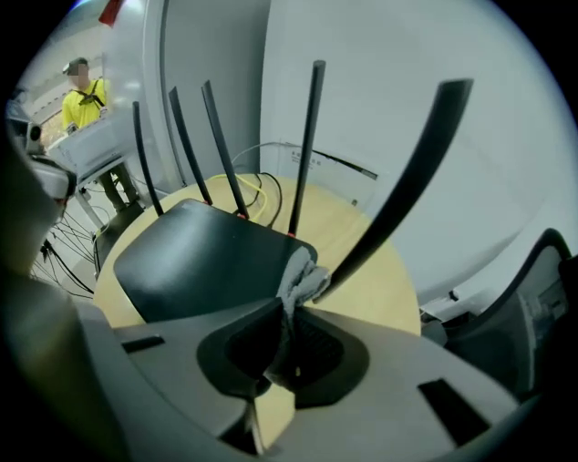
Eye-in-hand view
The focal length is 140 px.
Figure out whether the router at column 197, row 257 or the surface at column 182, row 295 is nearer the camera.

surface at column 182, row 295

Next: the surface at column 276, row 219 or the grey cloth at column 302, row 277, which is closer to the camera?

grey cloth at column 302, row 277

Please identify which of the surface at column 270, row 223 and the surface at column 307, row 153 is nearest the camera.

surface at column 307, row 153

